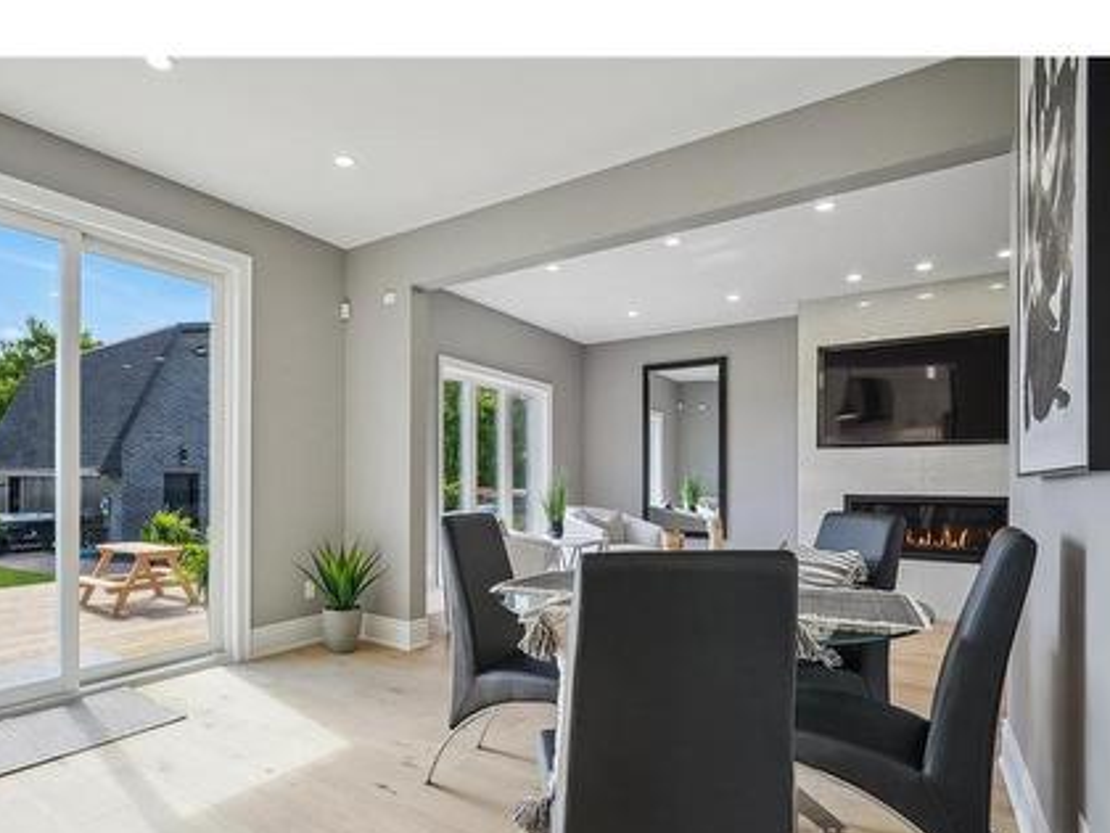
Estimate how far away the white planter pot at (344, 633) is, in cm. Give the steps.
Opposite edges: (342, 610), (342, 653)
Actual span ≈ 26.5 cm
Apparent span = 653 - 610 = 43 px
Focal length ≈ 630 px
Depth = focal length * actual span / apparent span = 630 * 26.5 / 43 = 388.3 cm
